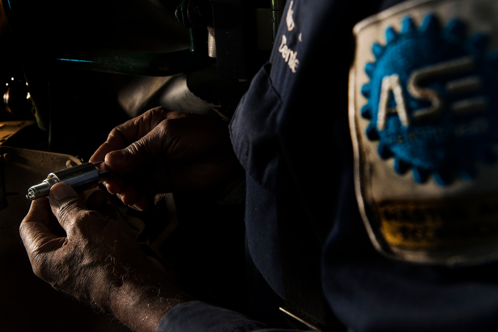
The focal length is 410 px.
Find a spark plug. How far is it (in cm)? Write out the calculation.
Location: (72, 178)
Edge pixels: (28, 191), (109, 170)
Size in the image = sqrt((109 - 28)**2 + (191 - 170)**2) = 84 px
True size ~ 7.5 cm
Depth = focal length * true size / size in the image = 410 * 7.5 / 84 = 36.6 cm
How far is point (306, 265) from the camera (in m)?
0.243
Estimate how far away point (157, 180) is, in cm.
45.2
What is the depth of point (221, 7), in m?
0.364
